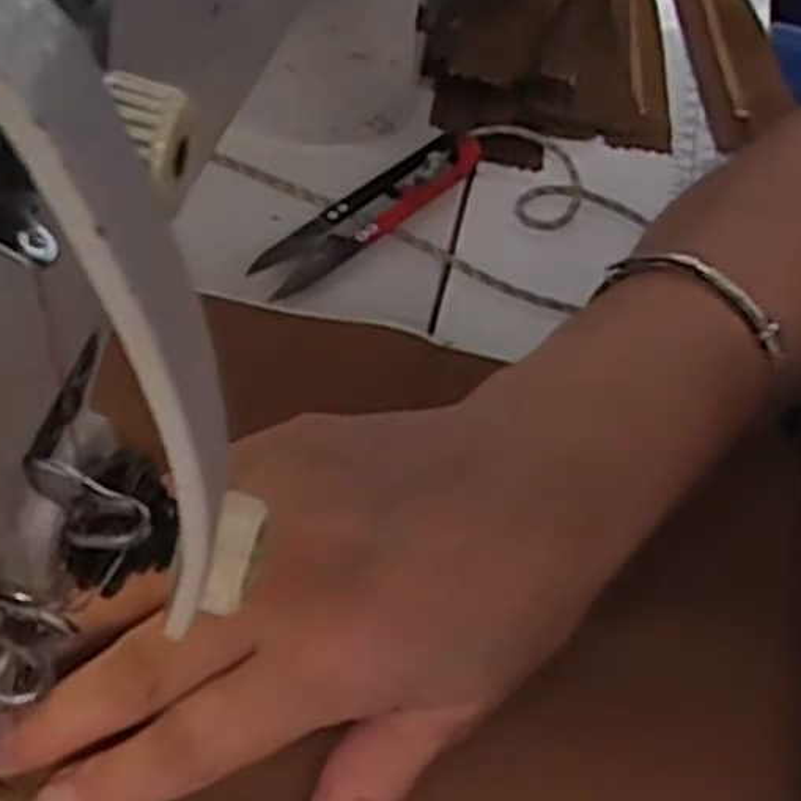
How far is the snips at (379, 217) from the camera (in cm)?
38.8
